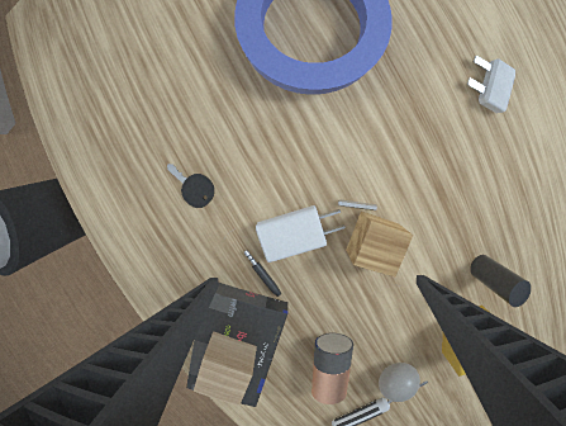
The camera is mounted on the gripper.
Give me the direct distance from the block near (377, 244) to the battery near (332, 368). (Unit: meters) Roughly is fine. Roughly 0.11 m.
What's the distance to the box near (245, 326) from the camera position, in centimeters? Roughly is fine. Roughly 25 cm.
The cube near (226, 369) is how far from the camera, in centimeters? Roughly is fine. Roughly 22 cm.
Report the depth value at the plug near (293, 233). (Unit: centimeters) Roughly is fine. Roughly 24 cm.
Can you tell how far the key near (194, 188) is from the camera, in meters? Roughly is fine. Roughly 0.24 m.
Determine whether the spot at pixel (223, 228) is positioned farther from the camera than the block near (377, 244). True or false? True.
